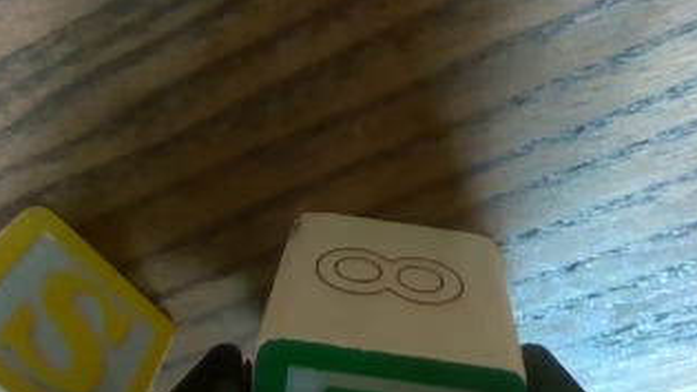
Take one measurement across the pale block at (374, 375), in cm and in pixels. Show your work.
True size ~ 3.0 cm
Edge pixels: (256, 368), (523, 384)
Apparent size = sqrt((523 - 256)**2 + (384 - 368)**2) = 267 px
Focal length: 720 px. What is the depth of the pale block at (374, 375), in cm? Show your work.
Distance from the camera = focal length * true size / apparent size = 720 * 3.0 / 267 = 8.1 cm
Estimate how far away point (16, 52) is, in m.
0.101
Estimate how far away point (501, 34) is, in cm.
9.5
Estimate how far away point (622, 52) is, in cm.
9.5
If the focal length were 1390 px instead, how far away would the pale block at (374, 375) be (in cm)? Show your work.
Distance from the camera = focal length * true size / apparent size = 1390 * 3.0 / 267 = 15.6 cm
